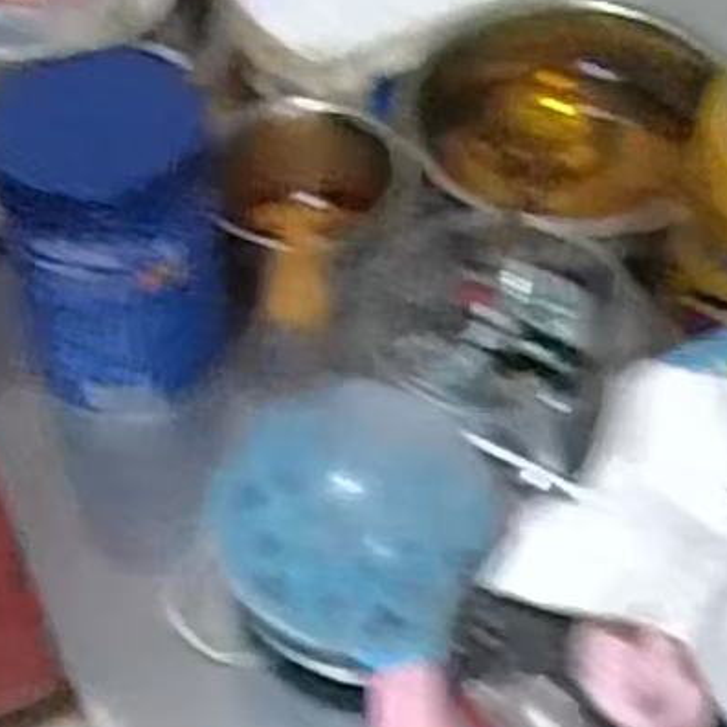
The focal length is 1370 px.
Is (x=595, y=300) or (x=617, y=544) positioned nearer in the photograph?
(x=617, y=544)

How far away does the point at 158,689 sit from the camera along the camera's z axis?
1.451m

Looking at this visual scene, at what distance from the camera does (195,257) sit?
788 mm

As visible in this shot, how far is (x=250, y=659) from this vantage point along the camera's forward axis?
0.729m

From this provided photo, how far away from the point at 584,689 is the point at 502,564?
2.63 inches

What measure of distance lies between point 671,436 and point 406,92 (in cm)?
33.6

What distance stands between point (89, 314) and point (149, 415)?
8.4 cm

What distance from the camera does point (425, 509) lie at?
0.723m

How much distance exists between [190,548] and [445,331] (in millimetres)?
212

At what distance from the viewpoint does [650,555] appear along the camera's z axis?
0.609 m

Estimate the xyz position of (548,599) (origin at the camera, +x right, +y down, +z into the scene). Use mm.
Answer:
(80, 103, 608)

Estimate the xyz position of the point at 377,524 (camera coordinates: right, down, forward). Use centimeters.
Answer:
(0.6, 8.1, 69.7)

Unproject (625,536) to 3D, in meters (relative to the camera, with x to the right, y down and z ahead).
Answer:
(0.114, 0.076, 0.616)

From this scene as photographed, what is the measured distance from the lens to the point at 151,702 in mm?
1454

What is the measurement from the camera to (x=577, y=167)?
948mm

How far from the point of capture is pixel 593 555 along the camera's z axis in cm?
61.5

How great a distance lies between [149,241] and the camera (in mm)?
766

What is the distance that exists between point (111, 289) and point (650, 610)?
1.205 feet

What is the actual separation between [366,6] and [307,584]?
46.2 cm
